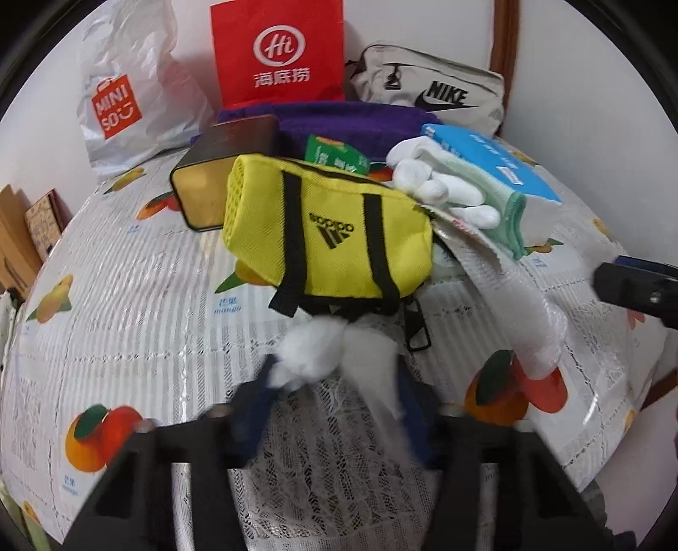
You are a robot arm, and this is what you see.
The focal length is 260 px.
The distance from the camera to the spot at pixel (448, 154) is 15cm.
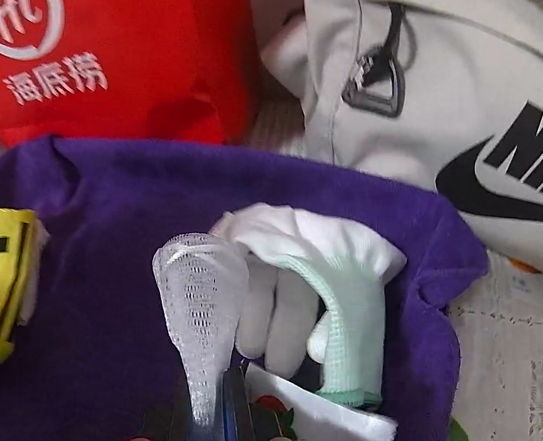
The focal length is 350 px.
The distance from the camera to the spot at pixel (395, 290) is 17cm.
